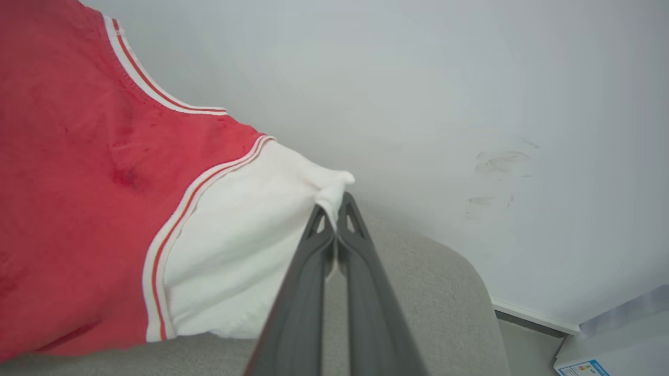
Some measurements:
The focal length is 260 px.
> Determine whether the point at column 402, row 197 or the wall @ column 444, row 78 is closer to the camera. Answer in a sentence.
Between the wall @ column 444, row 78 and the point at column 402, row 197, the nearer to the camera turns out to be the wall @ column 444, row 78.
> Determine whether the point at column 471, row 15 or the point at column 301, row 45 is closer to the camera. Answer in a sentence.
Between the point at column 301, row 45 and the point at column 471, row 15, the nearer to the camera turns out to be the point at column 471, row 15.
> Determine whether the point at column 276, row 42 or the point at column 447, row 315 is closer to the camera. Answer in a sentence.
Between the point at column 447, row 315 and the point at column 276, row 42, the nearer to the camera turns out to be the point at column 447, row 315.
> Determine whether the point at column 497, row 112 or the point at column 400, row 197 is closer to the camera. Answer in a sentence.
Between the point at column 400, row 197 and the point at column 497, row 112, the nearer to the camera turns out to be the point at column 497, row 112.
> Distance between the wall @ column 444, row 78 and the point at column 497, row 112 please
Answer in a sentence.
The estimated distance from the point at column 497, row 112 to the wall @ column 444, row 78 is 10.6 centimetres.
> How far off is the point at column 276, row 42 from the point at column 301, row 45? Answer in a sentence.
The real-world distance between the point at column 301, row 45 and the point at column 276, row 42 is approximately 4.4 centimetres.
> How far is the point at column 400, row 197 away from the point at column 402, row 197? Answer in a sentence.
The direct distance between the point at column 400, row 197 and the point at column 402, row 197 works out to 0.3 centimetres.
